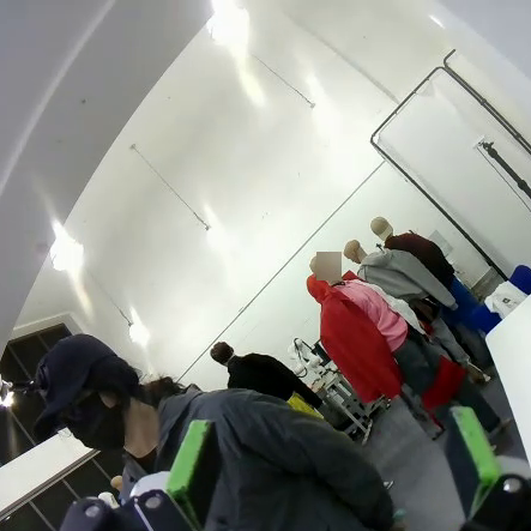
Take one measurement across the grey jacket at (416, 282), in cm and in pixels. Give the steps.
Real span ≈ 77.2 cm
Opposite edges: (365, 256), (454, 301)
Span in pixels = √((454 − 365)² + (301 − 256)²) = 100 px
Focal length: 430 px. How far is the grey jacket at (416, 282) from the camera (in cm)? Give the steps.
Distance = focal length × real span / span in pixels = 430 × 77.2 / 100 = 332.0 cm
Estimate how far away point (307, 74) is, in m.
4.929
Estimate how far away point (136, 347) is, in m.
6.198
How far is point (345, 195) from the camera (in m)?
5.182
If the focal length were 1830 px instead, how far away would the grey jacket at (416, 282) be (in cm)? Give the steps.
Distance = focal length × real span / span in pixels = 1830 × 77.2 / 100 = 1412.8 cm
